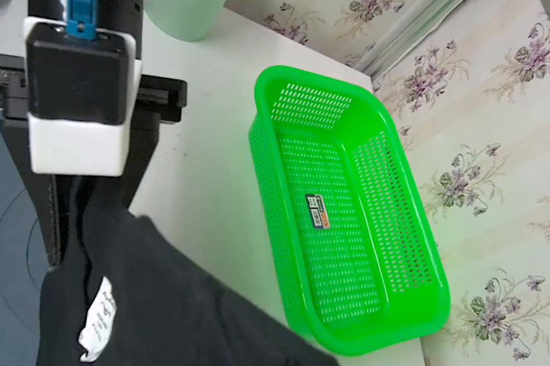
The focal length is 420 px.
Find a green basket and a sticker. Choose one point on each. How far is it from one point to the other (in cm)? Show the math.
Green basket: pixel (364, 288), depth ≈ 64.8 cm
Sticker: pixel (102, 312), depth ≈ 16.4 cm
Gap in the image plane ≈ 18.1 cm
Depth gap = 64.8 - 16.4 = 48.4 cm
Straight-line distance = sqrt(gap in the image plane^2 + depth gap^2) = sqrt(18.1^2 + 48.4^2) = 51.7 cm
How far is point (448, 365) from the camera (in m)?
0.671
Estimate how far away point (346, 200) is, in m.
0.705
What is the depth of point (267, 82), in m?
0.564
